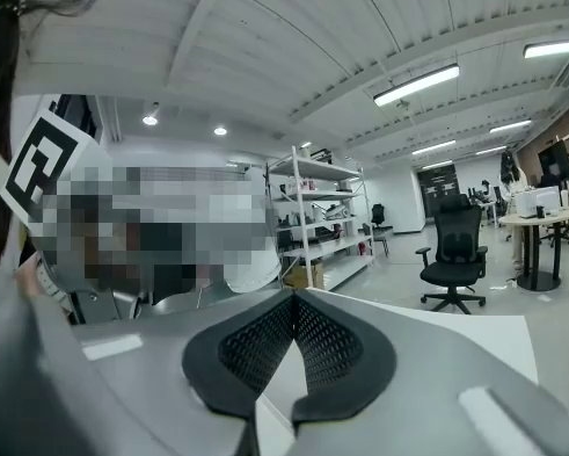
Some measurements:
Point x=421, y=262 or point x=435, y=140, which one's closer? Answer: point x=421, y=262
Depth to point x=363, y=101, please. In metres, please. Answer: 2.16
Looking at this photo, what's the depth of point x=309, y=181 (metres)? Answer: 2.19
